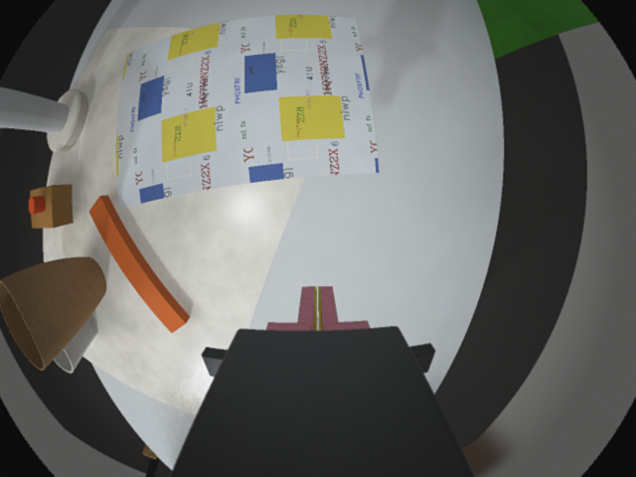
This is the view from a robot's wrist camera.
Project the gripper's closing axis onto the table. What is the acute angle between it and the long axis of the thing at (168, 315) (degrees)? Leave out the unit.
58

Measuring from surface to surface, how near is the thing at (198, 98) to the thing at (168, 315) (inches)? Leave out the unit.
0.3

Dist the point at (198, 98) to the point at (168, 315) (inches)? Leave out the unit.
9.4

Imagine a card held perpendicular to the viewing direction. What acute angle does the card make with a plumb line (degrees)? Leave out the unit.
75

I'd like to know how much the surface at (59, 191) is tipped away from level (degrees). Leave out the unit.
90

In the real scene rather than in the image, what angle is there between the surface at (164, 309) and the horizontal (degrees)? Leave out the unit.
1

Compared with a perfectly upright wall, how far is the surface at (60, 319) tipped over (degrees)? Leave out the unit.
3

